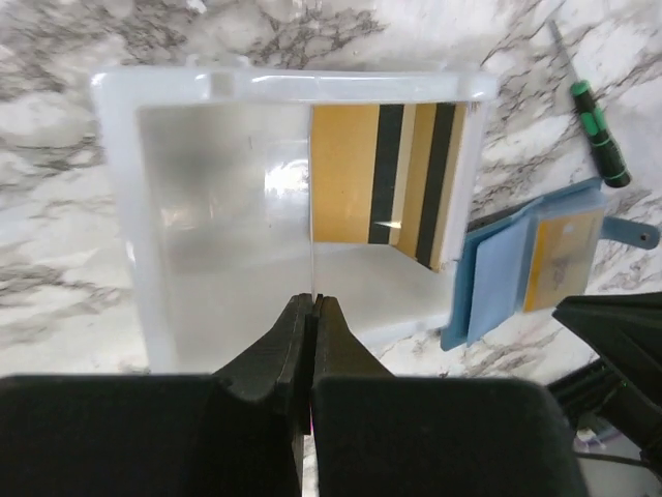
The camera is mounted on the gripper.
Estimate the real-world distance between the spot at pixel x=342, y=347 and the spot at pixel x=408, y=166. (in millimetres)
148 mm.
Estimate the real-world distance between the spot at pixel x=182, y=158 and the spot at pixel x=509, y=329. (in millimetres)
315 mm.
Estimate the real-world distance between the spot at pixel x=59, y=161 and the spot at pixel x=636, y=42. (in millimetres)
361 mm.
Please compare the spot at pixel x=636, y=42 and the spot at pixel x=509, y=329 and say which is nearer to the camera.
The spot at pixel x=636, y=42.
If I'm looking through this camera, how far away is the spot at pixel x=408, y=166, in millimetres?
220 mm.
The spot at pixel x=342, y=347 and the spot at pixel x=182, y=158: which is further from the camera?
The spot at pixel x=182, y=158.
Give me the range from the camera to the spot at pixel x=59, y=161. (in millimetres)
179 mm.
The spot at pixel x=247, y=383 is less than 98 mm from camera, true? Yes or no?
Yes.
